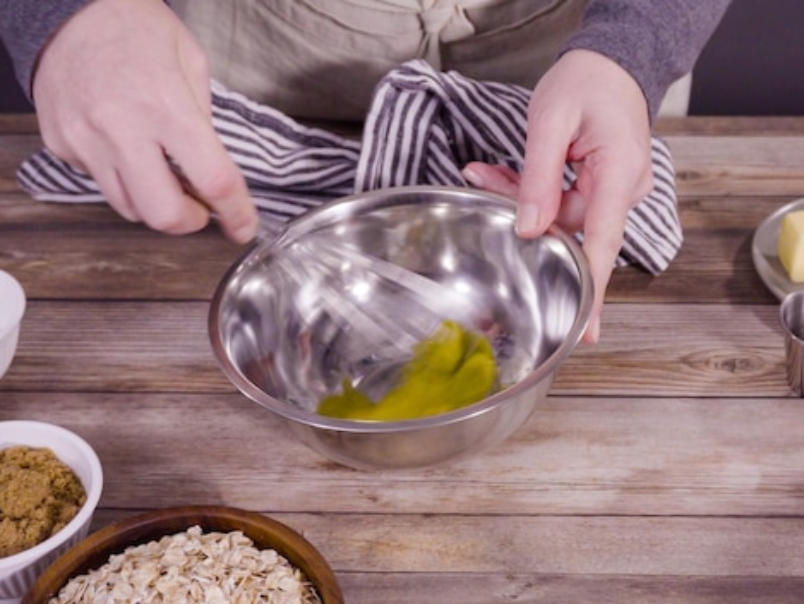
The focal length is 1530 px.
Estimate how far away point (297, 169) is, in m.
0.95
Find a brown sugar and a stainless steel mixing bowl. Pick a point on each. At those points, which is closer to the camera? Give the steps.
Brown sugar: at (6, 505), depth ≈ 74.4 cm
Stainless steel mixing bowl: at (391, 304), depth ≈ 86.3 cm
Comparison: 74.4 < 86.3
Closer: brown sugar
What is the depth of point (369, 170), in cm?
93.7
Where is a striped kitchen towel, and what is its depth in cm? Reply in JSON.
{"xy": [388, 153], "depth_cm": 93.7}
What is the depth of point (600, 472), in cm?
80.5
